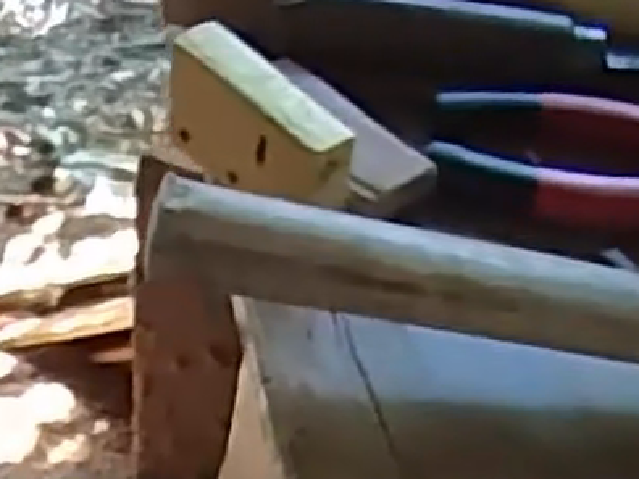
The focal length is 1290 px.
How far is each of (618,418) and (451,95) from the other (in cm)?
14.4

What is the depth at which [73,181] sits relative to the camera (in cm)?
273.3

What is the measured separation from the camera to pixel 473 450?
38.9 centimetres

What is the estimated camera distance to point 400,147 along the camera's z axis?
0.459 m

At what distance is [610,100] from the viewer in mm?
497

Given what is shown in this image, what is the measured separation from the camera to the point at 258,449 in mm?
477

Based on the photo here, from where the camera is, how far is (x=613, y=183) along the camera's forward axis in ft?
1.516

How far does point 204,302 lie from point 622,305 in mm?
742

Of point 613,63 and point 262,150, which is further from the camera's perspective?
point 613,63

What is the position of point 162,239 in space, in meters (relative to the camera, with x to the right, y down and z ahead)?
(-0.046, 0.000, 0.378)

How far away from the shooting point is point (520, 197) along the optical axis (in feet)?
1.503

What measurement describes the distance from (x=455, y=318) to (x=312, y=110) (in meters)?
0.087

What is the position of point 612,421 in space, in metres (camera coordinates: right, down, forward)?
(0.089, 0.055, 0.405)

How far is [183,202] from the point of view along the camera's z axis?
381 millimetres

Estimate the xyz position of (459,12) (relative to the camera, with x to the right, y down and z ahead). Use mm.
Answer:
(55, -90, 504)

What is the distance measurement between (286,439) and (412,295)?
0.184 feet

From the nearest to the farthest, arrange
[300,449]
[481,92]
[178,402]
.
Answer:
[300,449], [481,92], [178,402]

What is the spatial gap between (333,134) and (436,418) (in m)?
0.094

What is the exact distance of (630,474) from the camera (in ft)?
1.279

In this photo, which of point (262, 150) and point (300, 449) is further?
point (262, 150)

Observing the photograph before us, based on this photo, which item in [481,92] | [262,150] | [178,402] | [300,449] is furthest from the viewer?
[178,402]

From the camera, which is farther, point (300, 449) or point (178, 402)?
point (178, 402)
